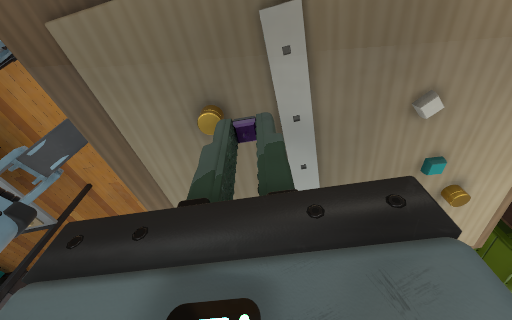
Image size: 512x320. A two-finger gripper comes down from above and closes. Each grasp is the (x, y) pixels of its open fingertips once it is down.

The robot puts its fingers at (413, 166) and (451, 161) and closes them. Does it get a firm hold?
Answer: Yes

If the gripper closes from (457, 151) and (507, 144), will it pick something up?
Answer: No

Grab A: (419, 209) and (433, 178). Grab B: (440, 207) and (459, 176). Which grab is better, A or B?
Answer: B

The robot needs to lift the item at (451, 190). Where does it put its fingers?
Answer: [[434, 202], [471, 182]]

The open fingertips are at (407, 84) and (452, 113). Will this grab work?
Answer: Yes

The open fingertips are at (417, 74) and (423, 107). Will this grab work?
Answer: No

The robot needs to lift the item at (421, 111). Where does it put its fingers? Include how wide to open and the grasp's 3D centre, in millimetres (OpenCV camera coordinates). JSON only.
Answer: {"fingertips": [[404, 118], [448, 89]], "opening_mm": 39, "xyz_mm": [156, -51, 203]}

